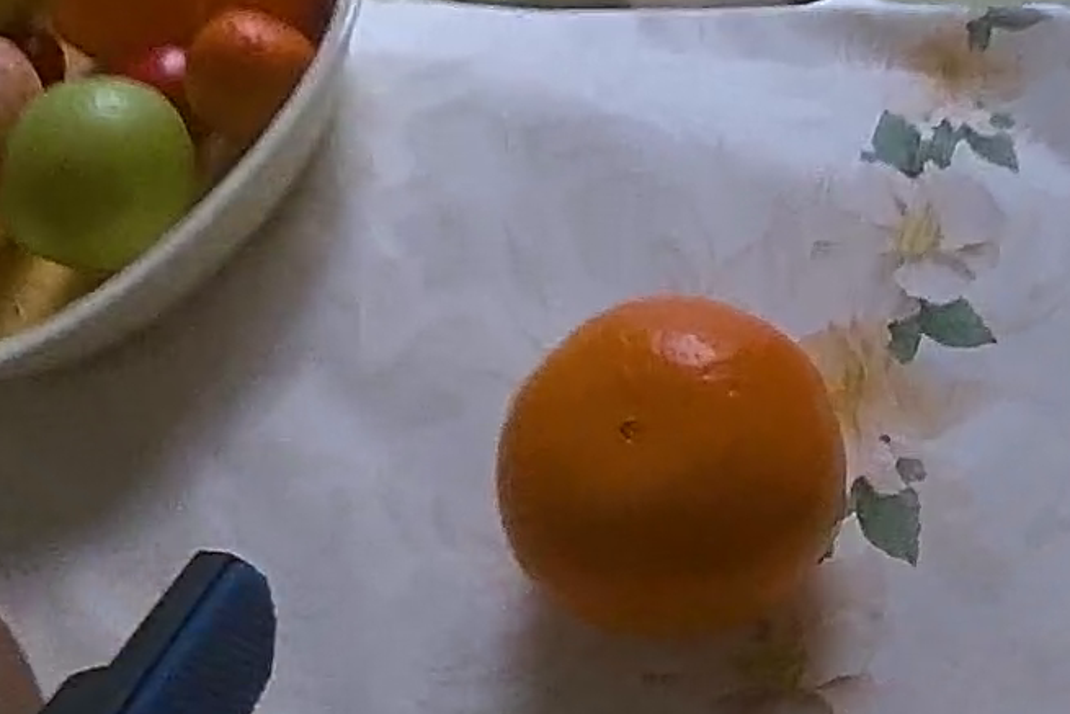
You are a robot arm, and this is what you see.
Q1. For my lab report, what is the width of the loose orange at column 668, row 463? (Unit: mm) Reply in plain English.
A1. Measured across, the loose orange at column 668, row 463 comes to 57 mm.

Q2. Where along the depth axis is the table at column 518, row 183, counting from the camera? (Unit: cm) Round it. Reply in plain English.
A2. The table at column 518, row 183 lies at roughly 25 cm from the camera.

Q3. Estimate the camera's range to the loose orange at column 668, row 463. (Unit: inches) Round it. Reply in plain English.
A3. The loose orange at column 668, row 463 appears at a camera distance of 6 in.

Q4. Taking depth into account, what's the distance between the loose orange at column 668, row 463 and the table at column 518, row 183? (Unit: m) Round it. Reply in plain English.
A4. The vector from the loose orange at column 668, row 463 to the table at column 518, row 183 has a length of 0.12 m.

